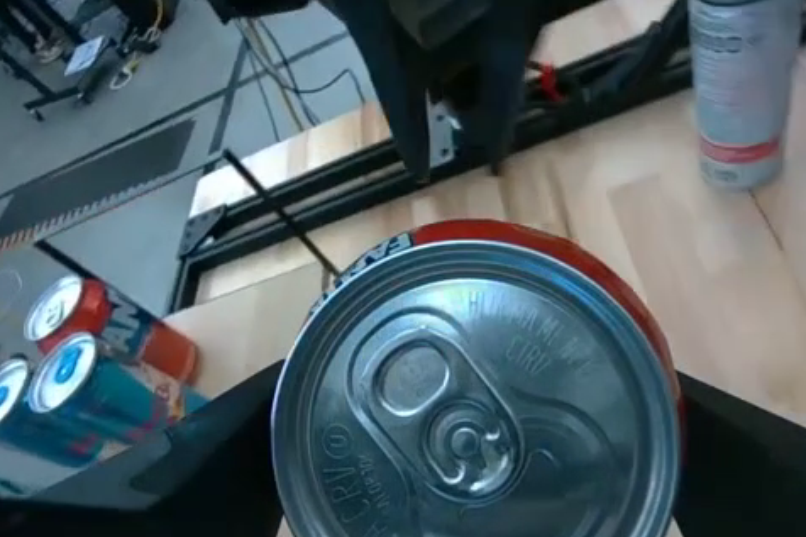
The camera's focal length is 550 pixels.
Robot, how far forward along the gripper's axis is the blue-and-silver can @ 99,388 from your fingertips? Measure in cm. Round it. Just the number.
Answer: 19
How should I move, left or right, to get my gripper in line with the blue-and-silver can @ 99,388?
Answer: left
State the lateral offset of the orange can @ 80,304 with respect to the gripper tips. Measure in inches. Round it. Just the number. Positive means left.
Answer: +10
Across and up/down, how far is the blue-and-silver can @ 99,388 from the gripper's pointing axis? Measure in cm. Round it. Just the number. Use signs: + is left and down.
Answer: +20, +11
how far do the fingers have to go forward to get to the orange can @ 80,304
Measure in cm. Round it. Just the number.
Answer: 27
